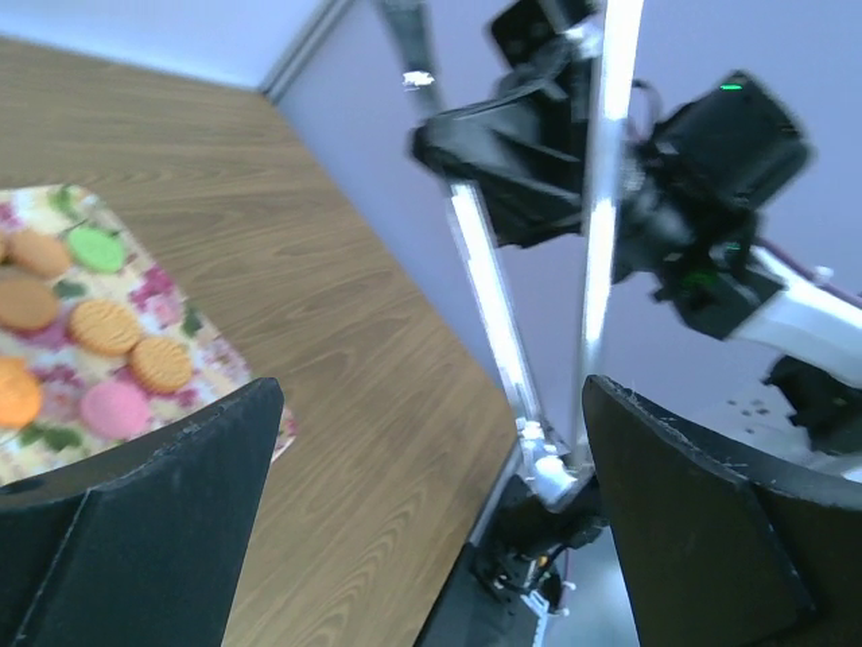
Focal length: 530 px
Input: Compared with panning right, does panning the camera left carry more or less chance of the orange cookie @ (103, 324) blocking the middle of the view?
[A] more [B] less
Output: [A]
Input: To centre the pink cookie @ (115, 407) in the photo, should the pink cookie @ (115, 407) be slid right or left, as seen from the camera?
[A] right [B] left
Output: [A]
